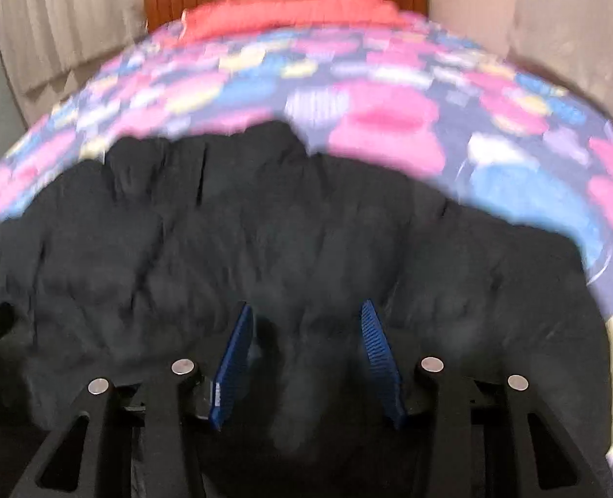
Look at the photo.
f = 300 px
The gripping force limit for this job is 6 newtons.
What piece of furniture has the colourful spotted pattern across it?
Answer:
Bed
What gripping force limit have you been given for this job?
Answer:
My gripping force limit for this job is 6 newtons.
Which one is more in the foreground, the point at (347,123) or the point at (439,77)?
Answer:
the point at (347,123)
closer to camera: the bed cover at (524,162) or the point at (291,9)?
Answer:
the bed cover at (524,162)
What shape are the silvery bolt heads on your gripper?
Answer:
The silvery bolt heads are round.
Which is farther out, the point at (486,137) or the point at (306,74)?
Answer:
the point at (306,74)
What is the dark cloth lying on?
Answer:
The bed
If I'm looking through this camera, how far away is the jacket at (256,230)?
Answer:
18.1 centimeters
